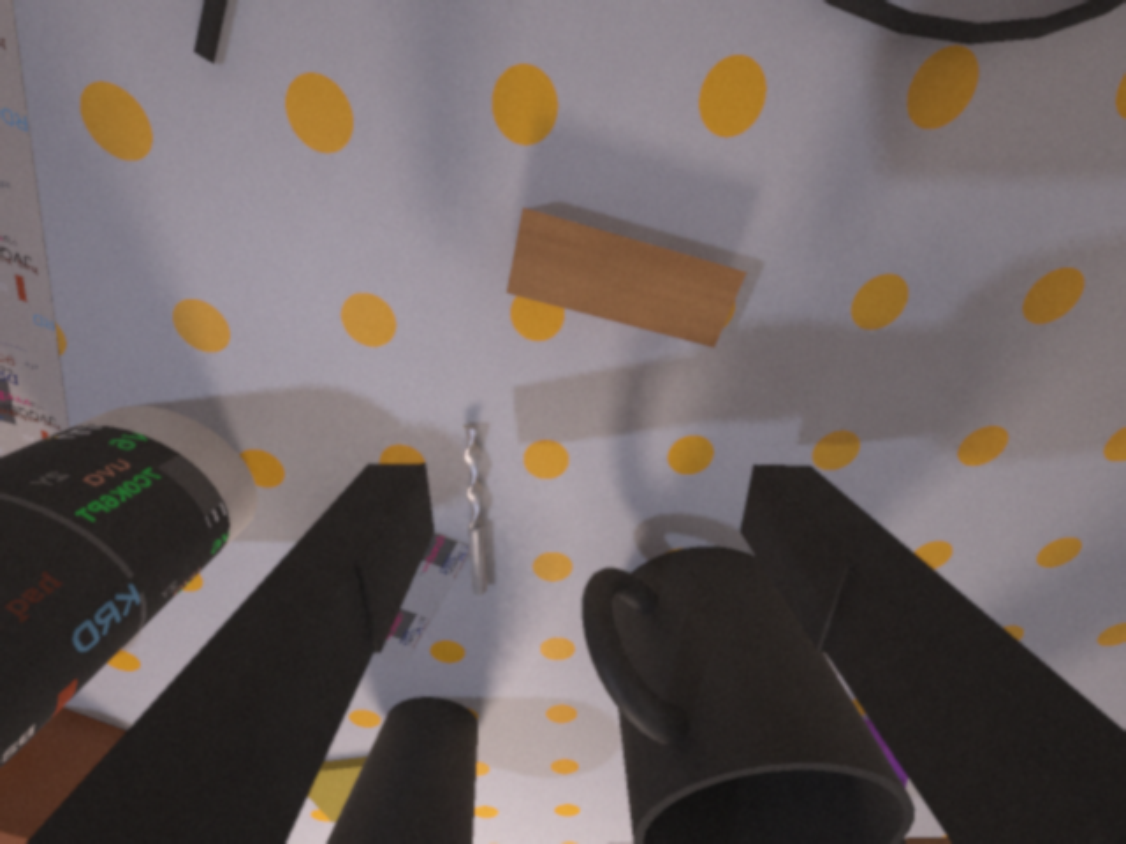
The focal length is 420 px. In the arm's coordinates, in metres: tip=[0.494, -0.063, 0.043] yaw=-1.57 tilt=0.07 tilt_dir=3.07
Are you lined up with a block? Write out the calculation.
Block: at (621, 278)
Spot straight below the gripper: (581, 424)
Offset right in the image: about 0.009 m
Offset up in the image: about 0.051 m
Image right, in the arm's axes = (cos(yaw), sin(yaw)) = (cos(-1.57), sin(-1.57)) = (0.001, -1.000)
Image up, in the arm's axes = (-sin(yaw), cos(yaw)) = (1.000, 0.001)
Move = offset right * image right + offset up * image up = 0.009 * (0.001, -1.000) + 0.051 * (1.000, 0.001) = (0.051, -0.009) m
Goal = tip + move = (0.494, -0.063) + (0.051, -0.009) = (0.545, -0.072) m
Distance to move = sqrt(0.051^2 + (-0.009)^2) = 0.052 m
Lined up (within 0.02 m)? 0.052 >= 0.02, so no
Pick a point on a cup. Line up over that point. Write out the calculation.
Cup: at (416, 779)
Spot straight below the gripper: (581, 424)
Offset right in the image: about -0.069 m
Offset up in the image: about -0.156 m
Image right, in the arm's axes = (cos(yaw), sin(yaw)) = (cos(-1.57), sin(-1.57)) = (0.001, -1.000)
Image up, in the arm's axes = (-sin(yaw), cos(yaw)) = (1.000, 0.001)
Move = offset right * image right + offset up * image up = -0.069 * (0.001, -1.000) + (-0.156) * (1.000, 0.001) = (-0.156, 0.069) m
Goal = tip + move = (0.494, -0.063) + (-0.156, 0.069) = (0.338, 0.006) m
Distance to move = sqrt((-0.156)^2 + 0.069^2) = 0.171 m
Already lined up (within 0.02 m)? 0.171 >= 0.02, so no
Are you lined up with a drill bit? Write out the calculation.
Drill bit: at (475, 507)
Spot straight below the gripper: (581, 424)
Offset right in the image: about -0.039 m
Offset up in the image: about -0.033 m
Image right, in the arm's axes = (cos(yaw), sin(yaw)) = (cos(-1.57), sin(-1.57)) = (0.001, -1.000)
Image up, in the arm's axes = (-sin(yaw), cos(yaw)) = (1.000, 0.001)
Move = offset right * image right + offset up * image up = -0.039 * (0.001, -1.000) + (-0.033) * (1.000, 0.001) = (-0.033, 0.039) m
Goal = tip + move = (0.494, -0.063) + (-0.033, 0.039) = (0.461, -0.024) m
Distance to move = sqrt((-0.033)^2 + 0.039^2) = 0.051 m
Lined up (within 0.02 m)? 0.051 >= 0.02, so no
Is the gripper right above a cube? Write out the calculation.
Cube: at (50, 771)
Spot straight below the gripper: (581, 424)
Offset right in the image: about -0.256 m
Offset up in the image: about -0.181 m
Image right, in the arm's axes = (cos(yaw), sin(yaw)) = (cos(-1.57), sin(-1.57)) = (0.001, -1.000)
Image up, in the arm's axes = (-sin(yaw), cos(yaw)) = (1.000, 0.001)
Move = offset right * image right + offset up * image up = -0.256 * (0.001, -1.000) + (-0.181) * (1.000, 0.001) = (-0.181, 0.256) m
Goal = tip + move = (0.494, -0.063) + (-0.181, 0.256) = (0.313, 0.193) m
Distance to move = sqrt((-0.181)^2 + 0.256^2) = 0.314 m
Lined up (within 0.02 m)? 0.314 >= 0.02, so no
